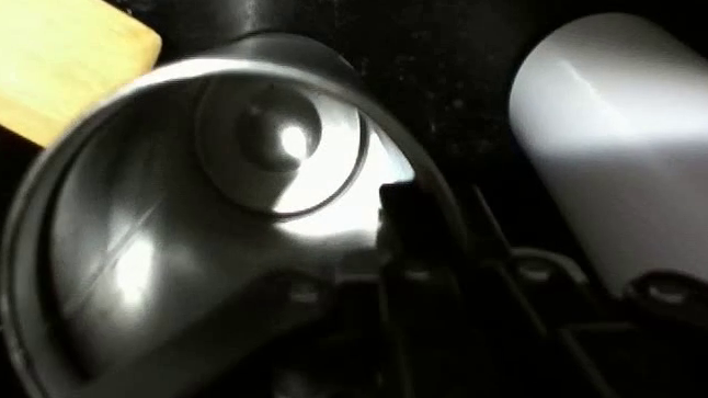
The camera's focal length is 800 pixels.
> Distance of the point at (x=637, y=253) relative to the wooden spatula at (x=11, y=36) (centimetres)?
Roughly 21.2 centimetres
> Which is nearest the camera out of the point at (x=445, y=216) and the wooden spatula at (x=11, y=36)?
The point at (x=445, y=216)
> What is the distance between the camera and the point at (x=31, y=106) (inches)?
Roughly 11.0 inches
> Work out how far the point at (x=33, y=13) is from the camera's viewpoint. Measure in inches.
Roughly 10.5 inches
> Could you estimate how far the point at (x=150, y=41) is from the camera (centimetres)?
Roughly 27.8 centimetres
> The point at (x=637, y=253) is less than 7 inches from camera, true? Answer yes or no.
No
